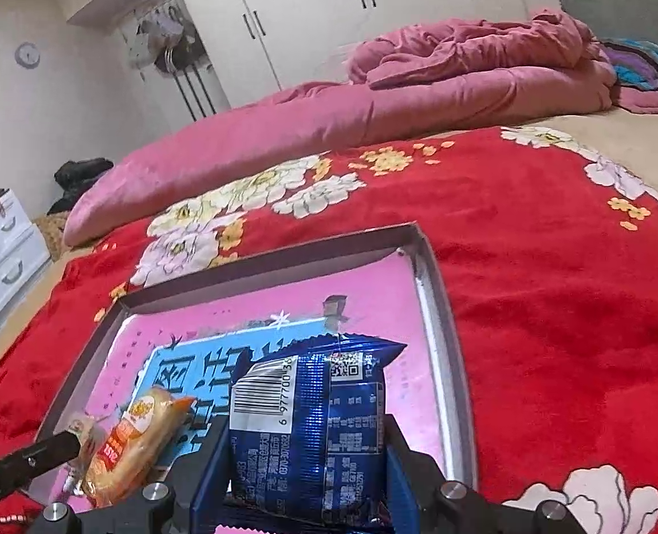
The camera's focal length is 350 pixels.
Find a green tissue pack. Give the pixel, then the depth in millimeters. I can't tell, because I don't see any green tissue pack.
Point to the grey tray. (448, 333)
Along the viewing direction, how far away is the surface at (559, 335) (millimeters)? No need to be exact. about 172 millimetres
How far would I have to move to get from the shiny blue packet at (310, 424) to the surface at (59, 106) in a straight line (millimeters)? No need to be exact. about 2896 millimetres
Distance of the surface at (261, 224) from the lens (millimeters)? No need to be exact. about 375 millimetres
